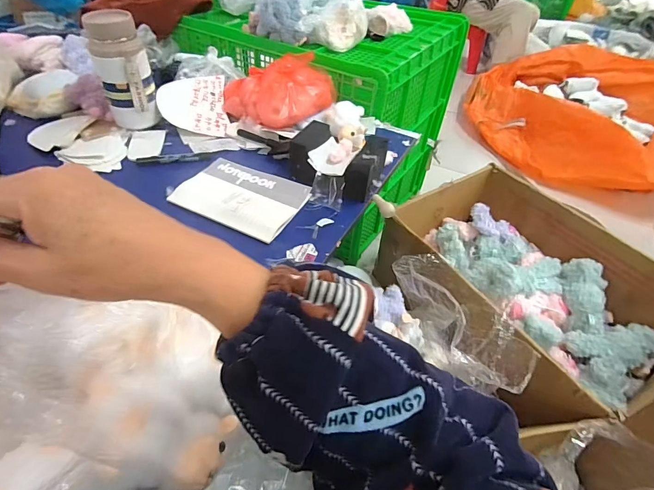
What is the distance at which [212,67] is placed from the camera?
33.38 inches

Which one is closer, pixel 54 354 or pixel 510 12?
pixel 54 354

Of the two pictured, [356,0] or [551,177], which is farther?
[551,177]

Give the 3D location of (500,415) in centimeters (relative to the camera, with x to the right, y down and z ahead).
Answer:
(10.4, 10.2, 22.8)

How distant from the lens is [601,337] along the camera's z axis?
968mm

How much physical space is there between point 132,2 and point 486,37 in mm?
2179

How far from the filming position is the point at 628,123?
5.900 feet

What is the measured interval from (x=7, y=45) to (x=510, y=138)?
1868 millimetres

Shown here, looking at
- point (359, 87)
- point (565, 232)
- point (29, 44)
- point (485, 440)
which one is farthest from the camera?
point (565, 232)

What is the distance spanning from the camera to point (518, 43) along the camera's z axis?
2097 millimetres

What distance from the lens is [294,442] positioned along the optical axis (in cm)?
20.1

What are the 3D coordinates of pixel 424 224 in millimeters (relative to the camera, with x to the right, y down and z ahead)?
(304, -65, 1163)

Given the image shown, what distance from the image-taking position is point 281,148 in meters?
0.71

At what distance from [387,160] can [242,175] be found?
0.909ft

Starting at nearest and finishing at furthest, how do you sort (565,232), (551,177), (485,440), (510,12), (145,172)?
1. (485,440)
2. (145,172)
3. (565,232)
4. (551,177)
5. (510,12)

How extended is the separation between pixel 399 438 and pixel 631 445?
61.5 cm

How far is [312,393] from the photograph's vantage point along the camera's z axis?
181 millimetres

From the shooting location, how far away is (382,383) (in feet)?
0.69

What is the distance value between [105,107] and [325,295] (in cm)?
77.9

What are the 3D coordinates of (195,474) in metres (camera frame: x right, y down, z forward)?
(-0.095, 0.165, 0.267)

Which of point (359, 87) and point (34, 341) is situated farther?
point (359, 87)

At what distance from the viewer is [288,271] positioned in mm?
202

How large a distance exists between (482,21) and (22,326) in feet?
8.62
